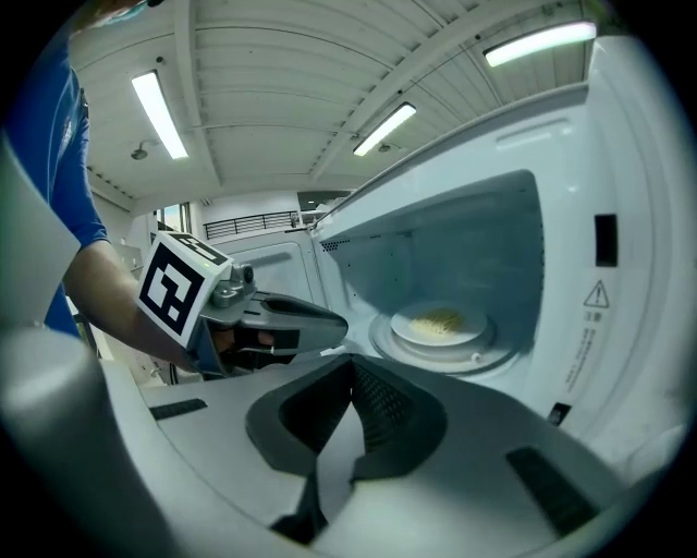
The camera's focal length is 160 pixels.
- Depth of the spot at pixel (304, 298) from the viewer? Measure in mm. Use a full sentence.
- The spot at pixel (304, 298) is at a depth of 285 mm.
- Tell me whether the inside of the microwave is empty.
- No, there is a plate with food on it inside.
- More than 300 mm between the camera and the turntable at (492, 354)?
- no
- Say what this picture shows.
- A fisheye view from a gripper shows an open white microwave with a plate of pale yellow food inside, while a person holds another gripper device beside it.
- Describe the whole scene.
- An open white microwave on the right holds a plate of pale yellow food. On the left, a person in blue holds a dark gripper device with a black-and-white patterned cube on it, and the jaws of the camera's own gripper are at the bottom. Overhead is a white ceiling with several bright tube-like lights.
